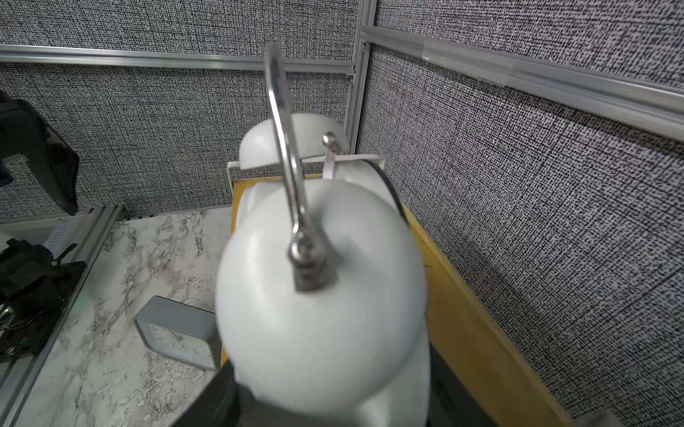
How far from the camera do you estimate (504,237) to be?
39.2cm

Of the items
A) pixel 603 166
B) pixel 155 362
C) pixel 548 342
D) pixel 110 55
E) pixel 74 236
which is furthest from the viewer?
pixel 74 236

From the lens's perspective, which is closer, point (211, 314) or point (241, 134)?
point (211, 314)

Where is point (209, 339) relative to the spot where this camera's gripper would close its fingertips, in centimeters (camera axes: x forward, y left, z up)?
(29.2, 20.1, -15.0)

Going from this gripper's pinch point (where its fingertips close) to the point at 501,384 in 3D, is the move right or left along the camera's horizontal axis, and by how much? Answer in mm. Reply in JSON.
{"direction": "right", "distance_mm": 107}

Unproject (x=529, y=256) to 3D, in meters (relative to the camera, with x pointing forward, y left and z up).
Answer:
(0.358, -0.294, -0.070)

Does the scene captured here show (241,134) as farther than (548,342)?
Yes

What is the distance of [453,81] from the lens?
1.473 feet

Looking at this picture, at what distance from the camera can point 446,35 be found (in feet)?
1.46

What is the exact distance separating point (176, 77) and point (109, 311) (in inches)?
21.24

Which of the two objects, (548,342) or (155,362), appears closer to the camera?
(548,342)

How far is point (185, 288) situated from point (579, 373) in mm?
711

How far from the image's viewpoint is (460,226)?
478mm

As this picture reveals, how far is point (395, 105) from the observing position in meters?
0.63

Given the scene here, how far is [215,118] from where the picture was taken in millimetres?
702

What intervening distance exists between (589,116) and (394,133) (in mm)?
406

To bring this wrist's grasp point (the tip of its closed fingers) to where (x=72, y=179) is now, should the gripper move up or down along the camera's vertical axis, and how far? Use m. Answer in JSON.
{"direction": "up", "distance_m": 0.075}

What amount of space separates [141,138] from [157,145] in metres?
0.04

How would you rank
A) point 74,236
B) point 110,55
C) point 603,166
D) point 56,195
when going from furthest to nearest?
point 74,236 → point 110,55 → point 603,166 → point 56,195

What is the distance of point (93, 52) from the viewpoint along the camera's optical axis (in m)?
0.55

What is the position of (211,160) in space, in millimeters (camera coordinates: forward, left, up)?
(766, 389, 139)

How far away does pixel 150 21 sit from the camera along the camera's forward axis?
0.56m

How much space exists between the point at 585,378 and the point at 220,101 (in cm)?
88.9

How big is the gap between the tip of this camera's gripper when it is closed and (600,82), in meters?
0.34

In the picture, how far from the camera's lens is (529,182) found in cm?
34.7

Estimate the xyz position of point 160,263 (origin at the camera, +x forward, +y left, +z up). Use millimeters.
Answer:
(606, 439, -134)

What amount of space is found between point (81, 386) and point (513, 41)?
2.793 feet
